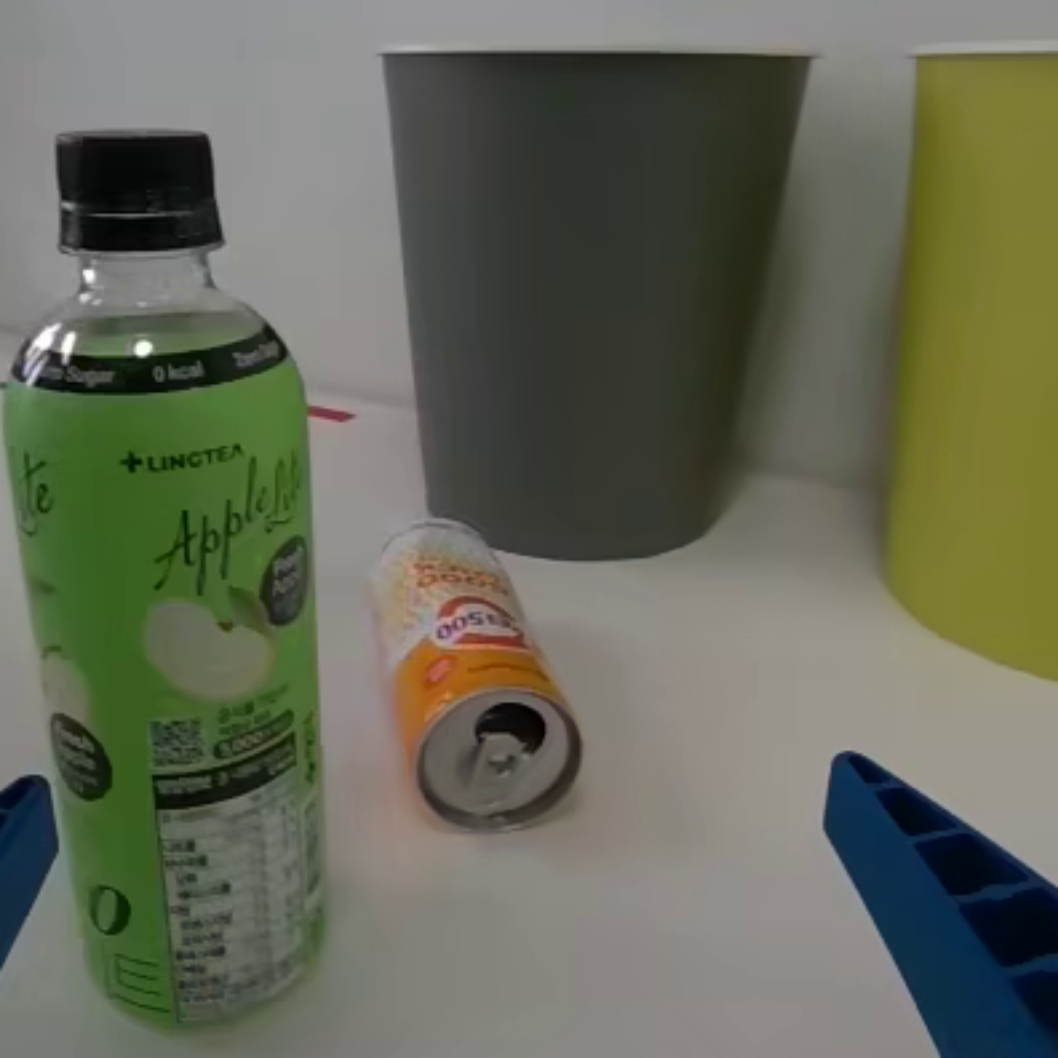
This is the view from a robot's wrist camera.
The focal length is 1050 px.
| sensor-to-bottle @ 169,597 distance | 208 mm |
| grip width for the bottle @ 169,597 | 60 mm |
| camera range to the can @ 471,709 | 305 mm |
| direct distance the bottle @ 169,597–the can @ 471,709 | 124 mm |
